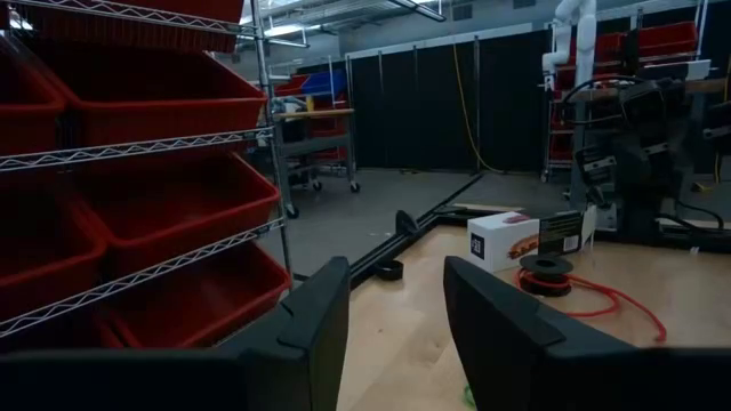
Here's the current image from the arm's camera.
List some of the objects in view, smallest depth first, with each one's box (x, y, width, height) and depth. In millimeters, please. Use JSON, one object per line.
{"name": "workbench", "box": [338, 212, 393, 199], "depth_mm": 394}
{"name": "orange cord", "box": [515, 268, 152, 74], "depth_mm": 473}
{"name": "black spool", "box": [520, 256, 53, 41], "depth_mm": 487}
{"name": "white cardboard box", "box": [468, 212, 72, 60], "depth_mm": 554}
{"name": "black tape roll", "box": [373, 260, 30, 21], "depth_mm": 570}
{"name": "red plastic bin", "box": [0, 43, 64, 112], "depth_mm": 735}
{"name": "metal wire shelf", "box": [0, 127, 272, 45], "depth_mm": 833}
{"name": "red plastic bin", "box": [0, 188, 105, 132], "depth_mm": 879}
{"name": "red plastic bin", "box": [17, 6, 219, 47], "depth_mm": 887}
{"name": "red plastic bin", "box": [77, 154, 202, 123], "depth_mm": 1126}
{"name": "red plastic bin", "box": [26, 40, 239, 106], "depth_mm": 1136}
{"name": "red plastic bin", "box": [109, 242, 182, 106], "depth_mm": 1210}
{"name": "red plastic bin", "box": [637, 22, 60, 35], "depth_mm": 2883}
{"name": "workbench", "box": [274, 108, 86, 110], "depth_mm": 3697}
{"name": "red plastic bin", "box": [274, 74, 36, 23], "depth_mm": 4692}

